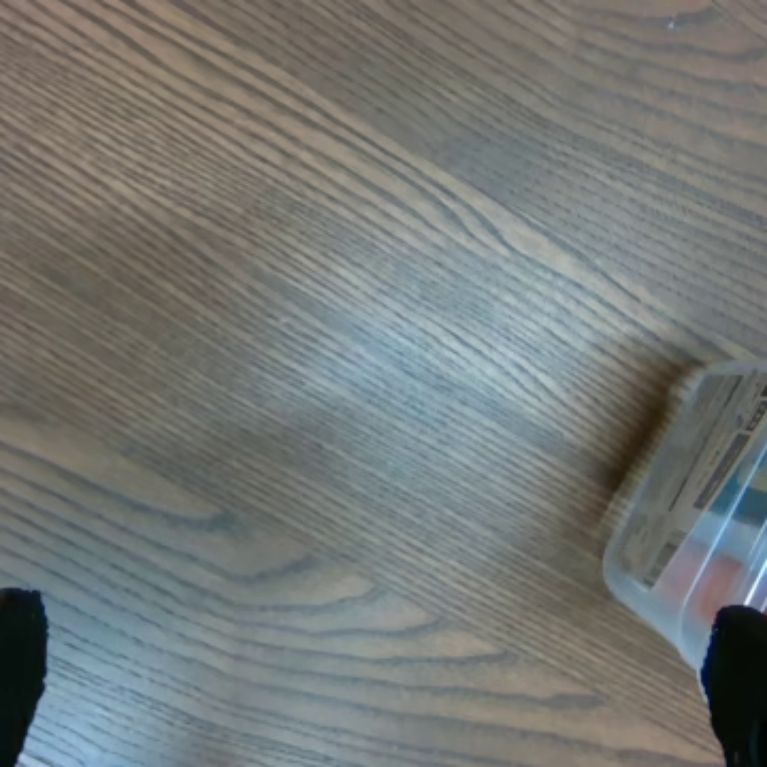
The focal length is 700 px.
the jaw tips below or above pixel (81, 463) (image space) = below
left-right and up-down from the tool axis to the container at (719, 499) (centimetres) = right 12, then down 6
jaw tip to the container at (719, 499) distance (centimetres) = 18
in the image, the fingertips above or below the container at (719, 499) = below
